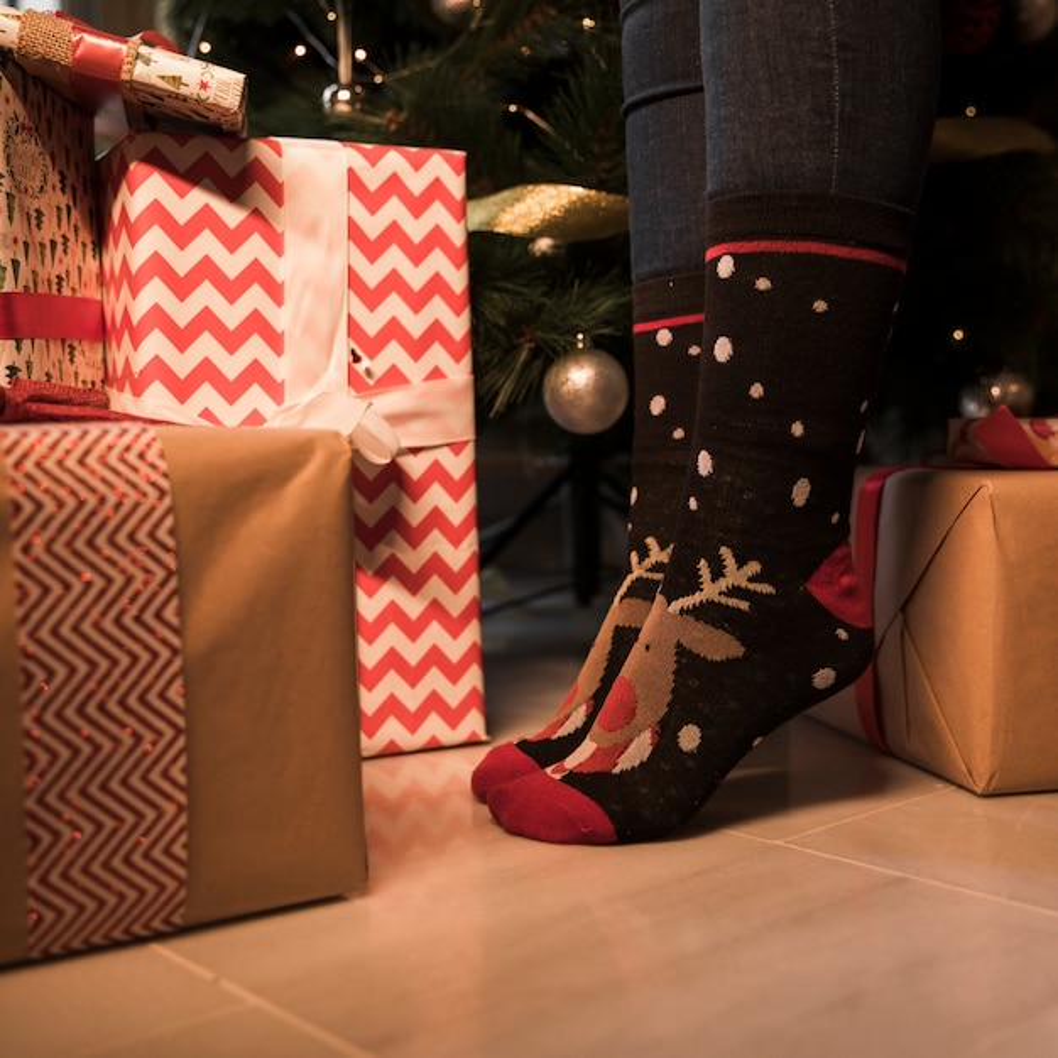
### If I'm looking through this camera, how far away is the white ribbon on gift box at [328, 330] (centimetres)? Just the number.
128.2

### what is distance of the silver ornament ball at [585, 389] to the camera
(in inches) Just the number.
56.2

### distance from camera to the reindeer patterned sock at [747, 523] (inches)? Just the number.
43.4

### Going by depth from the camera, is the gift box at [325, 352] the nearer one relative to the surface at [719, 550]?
Nope.

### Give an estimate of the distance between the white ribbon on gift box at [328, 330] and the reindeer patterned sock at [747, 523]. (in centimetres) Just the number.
33.4

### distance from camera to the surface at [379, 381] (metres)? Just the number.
1.301

